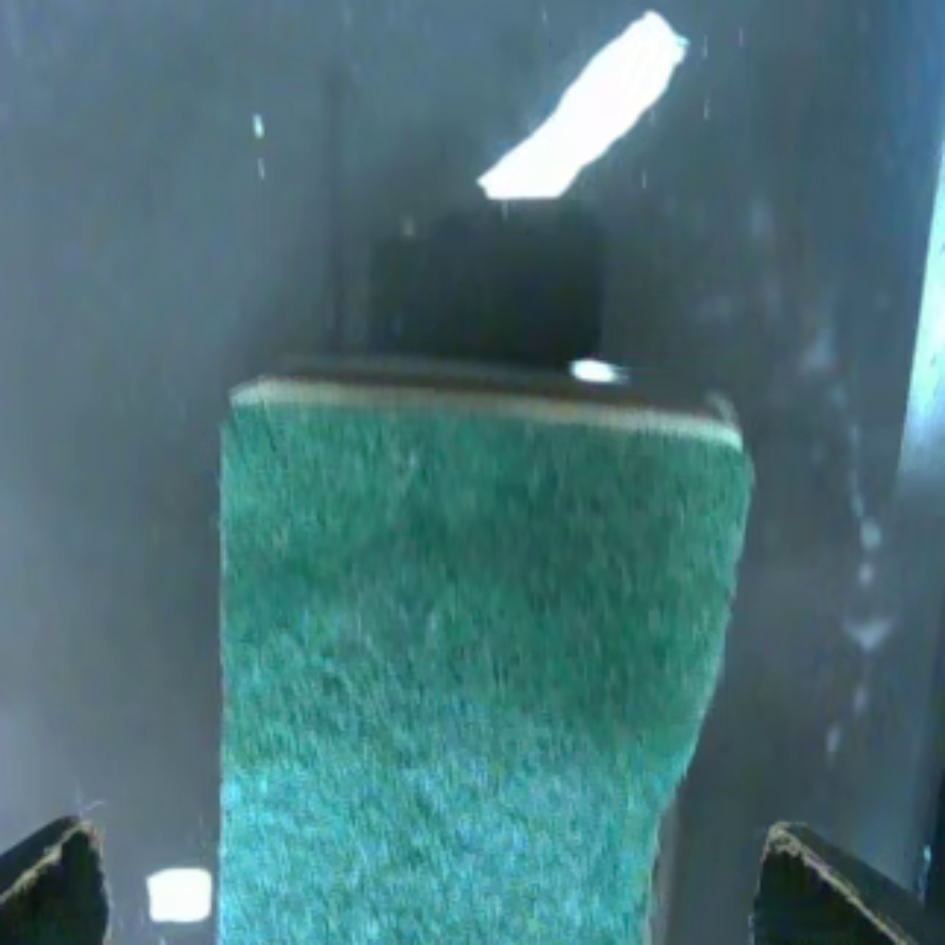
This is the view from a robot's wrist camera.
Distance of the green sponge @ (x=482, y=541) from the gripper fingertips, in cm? Roughly 3.4 cm
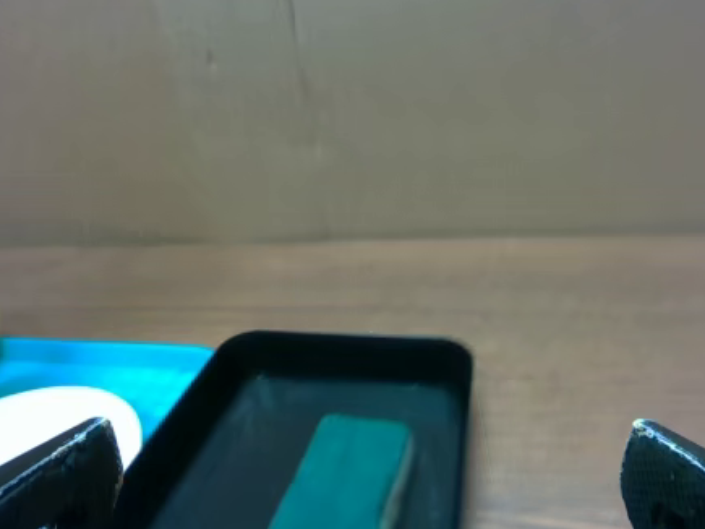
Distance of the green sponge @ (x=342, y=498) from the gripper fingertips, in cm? Roughly 19.7 cm
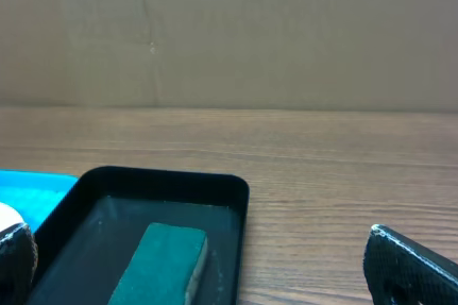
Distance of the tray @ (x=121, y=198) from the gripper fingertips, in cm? Roughly 32.7 cm
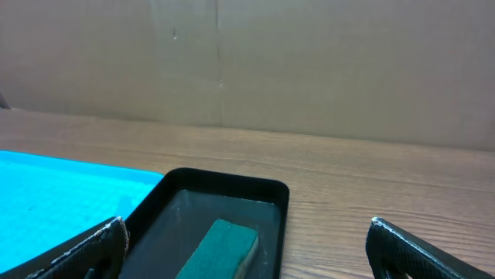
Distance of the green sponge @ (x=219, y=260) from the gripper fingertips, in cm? Roughly 18.8 cm
